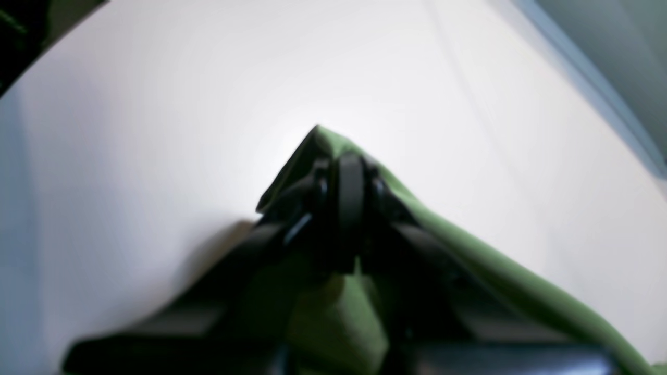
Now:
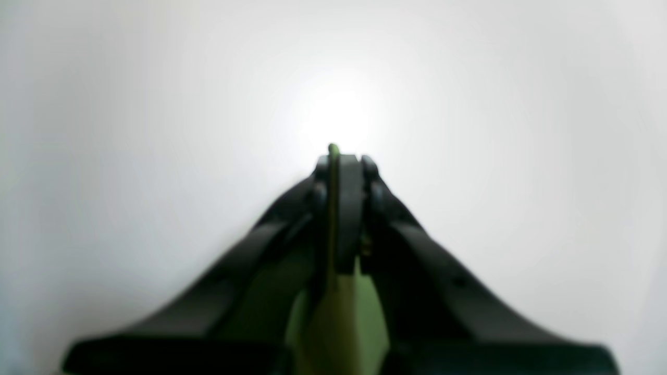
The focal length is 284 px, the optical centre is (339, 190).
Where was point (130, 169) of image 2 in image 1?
[206, 170]
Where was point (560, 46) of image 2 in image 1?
[474, 125]
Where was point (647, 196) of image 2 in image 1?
[533, 224]
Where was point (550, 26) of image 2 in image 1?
[467, 112]
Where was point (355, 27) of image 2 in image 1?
[351, 100]
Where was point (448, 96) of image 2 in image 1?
[406, 147]
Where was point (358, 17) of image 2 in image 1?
[352, 95]
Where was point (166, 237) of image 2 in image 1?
[226, 217]
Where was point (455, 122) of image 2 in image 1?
[410, 164]
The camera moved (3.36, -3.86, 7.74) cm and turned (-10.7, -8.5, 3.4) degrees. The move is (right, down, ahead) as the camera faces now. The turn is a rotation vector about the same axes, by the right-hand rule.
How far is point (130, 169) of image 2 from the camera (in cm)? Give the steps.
Same point in image 1: (206, 170)
Lens distortion: small
Without the rotation = (206, 170) rotated by (10.7, 8.5, -3.4) degrees = (249, 125)
Shift in x = 249 - 130 = 119 px
Pixels from centre = 249 - 339 = -90 px
Depth = (focal length * move right - pixels from centre * move ahead) / shift = (284 * 3.36 - (-90) * 7.74) / 119 = (954.24 - (-696.6)) / 119 = 1650.84 / 119 = 13.9 cm
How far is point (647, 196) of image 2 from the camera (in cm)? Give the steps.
Same point in image 1: (533, 224)
Lens distortion: too large to triangulate
Estimated depth ~ 21.8 cm
